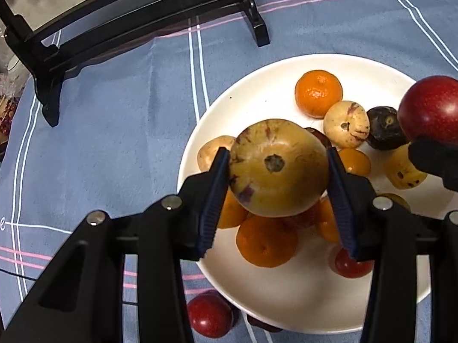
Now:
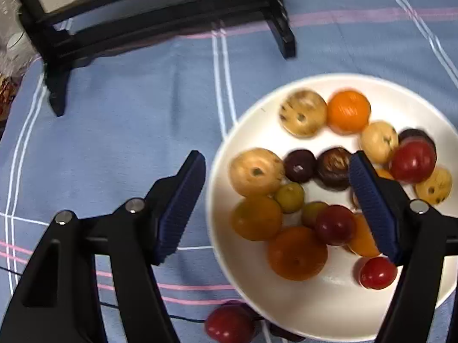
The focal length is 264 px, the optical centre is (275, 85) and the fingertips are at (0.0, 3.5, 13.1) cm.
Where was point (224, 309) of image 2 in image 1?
[201, 297]
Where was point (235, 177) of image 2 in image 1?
[203, 166]
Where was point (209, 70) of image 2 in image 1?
[185, 65]
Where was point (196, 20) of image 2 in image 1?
[173, 19]
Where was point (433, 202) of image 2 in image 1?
[405, 187]
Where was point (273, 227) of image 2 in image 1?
[239, 213]
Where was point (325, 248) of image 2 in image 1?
[294, 232]
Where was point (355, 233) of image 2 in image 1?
[322, 217]
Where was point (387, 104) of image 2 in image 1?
[363, 80]
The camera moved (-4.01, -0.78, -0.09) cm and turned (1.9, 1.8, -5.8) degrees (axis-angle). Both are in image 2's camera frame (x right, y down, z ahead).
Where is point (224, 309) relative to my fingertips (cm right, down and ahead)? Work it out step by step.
Same point in image 1: (201, 297)
Lens distortion: too large to triangulate
Depth by eye ~ 14.4 cm
Right of the camera ~ -3.9 cm
Down from the camera ~ 17.1 cm
From the fingertips = (right, down, depth) - fingertips = (-3.9, 17.1, 14.4) - (0.0, 3.5, 13.1) = (-3.9, 13.6, 1.3) cm
Would closing now pinch that exact spot? no
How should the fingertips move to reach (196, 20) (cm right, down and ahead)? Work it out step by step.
Same point in image 1: (173, 19)
Lens distortion: too large to triangulate
Depth by eye ~ 33.5 cm
Right of the camera ~ -10.6 cm
Down from the camera ~ -8.7 cm
From the fingertips = (right, down, depth) - fingertips = (-10.6, -8.7, 33.5) - (0.0, 3.5, 13.1) = (-10.6, -12.2, 20.4) cm
Would closing now pinch that exact spot? no
